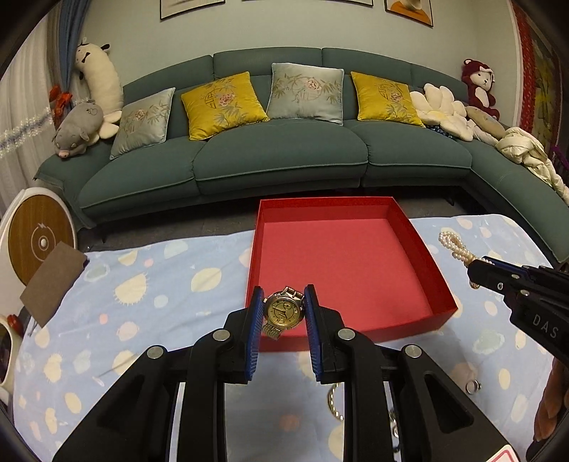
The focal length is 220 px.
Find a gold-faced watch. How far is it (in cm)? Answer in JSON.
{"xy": [282, 313], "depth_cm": 11.2}
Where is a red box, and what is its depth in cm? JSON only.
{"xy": [441, 284], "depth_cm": 22.3}
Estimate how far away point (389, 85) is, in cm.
100.0
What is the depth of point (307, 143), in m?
0.809
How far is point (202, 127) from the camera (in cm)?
95.5
